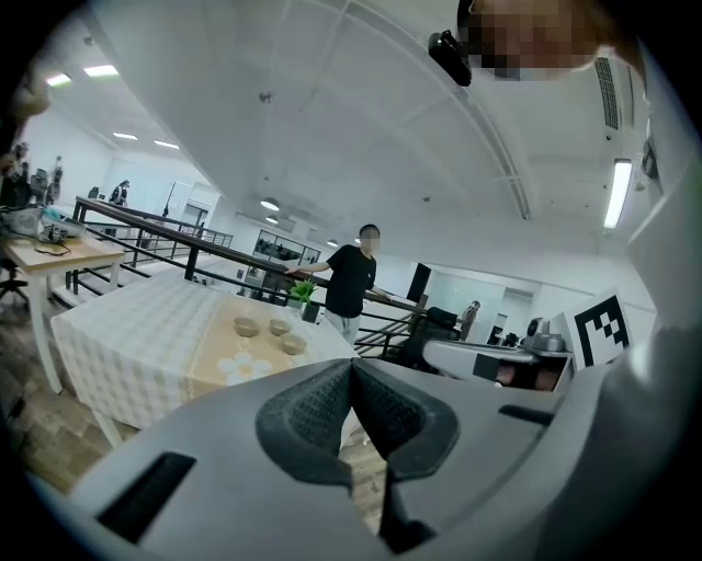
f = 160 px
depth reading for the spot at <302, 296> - 1.0 m
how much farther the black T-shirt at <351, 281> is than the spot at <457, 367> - 1.3 m
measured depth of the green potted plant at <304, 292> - 1.0 m
